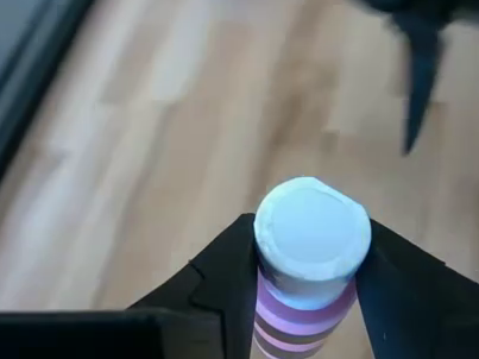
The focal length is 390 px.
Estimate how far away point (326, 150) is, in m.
0.31
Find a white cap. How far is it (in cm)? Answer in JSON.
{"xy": [312, 227], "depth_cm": 8.9}
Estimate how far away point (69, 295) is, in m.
0.30
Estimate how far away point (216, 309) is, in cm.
6.0
